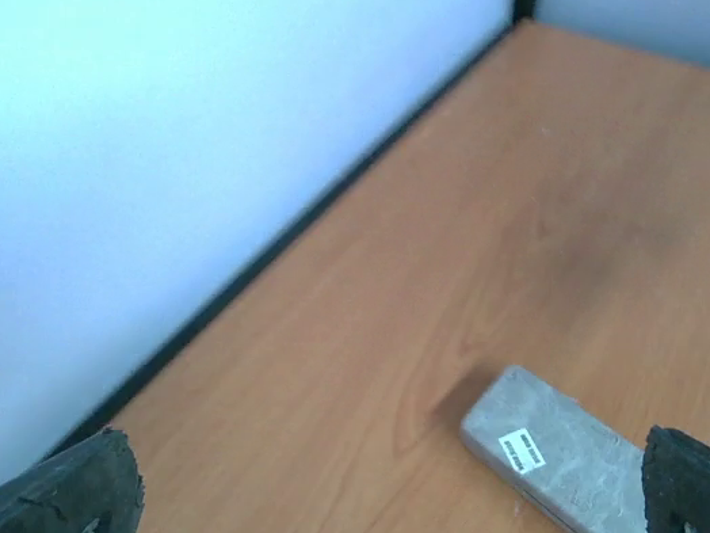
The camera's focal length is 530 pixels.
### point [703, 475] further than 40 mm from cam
yes

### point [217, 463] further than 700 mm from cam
no

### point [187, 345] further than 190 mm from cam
yes

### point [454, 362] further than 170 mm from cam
yes

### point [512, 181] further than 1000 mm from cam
no

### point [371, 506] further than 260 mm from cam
yes

